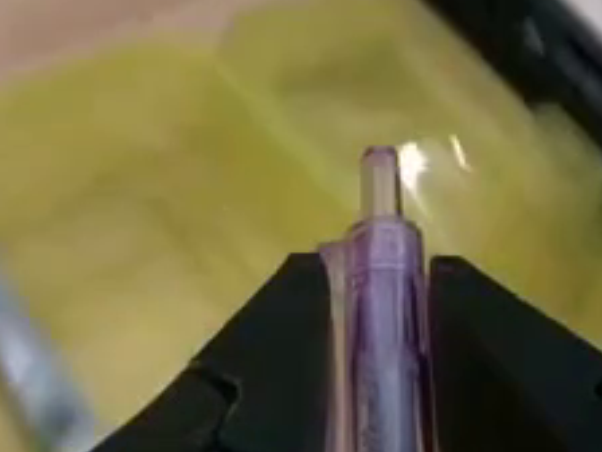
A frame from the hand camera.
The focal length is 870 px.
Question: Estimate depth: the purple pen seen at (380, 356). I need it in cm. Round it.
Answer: About 10 cm.

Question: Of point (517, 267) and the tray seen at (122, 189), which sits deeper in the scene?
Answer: Point (517, 267) is further away.

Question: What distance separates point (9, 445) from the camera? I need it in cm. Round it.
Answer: It's about 20 cm away.

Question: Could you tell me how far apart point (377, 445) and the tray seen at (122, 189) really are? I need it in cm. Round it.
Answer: My estimate is 18 cm.

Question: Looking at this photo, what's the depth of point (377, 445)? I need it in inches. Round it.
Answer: About 4 in.

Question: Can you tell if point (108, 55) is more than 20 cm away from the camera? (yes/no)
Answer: Yes.

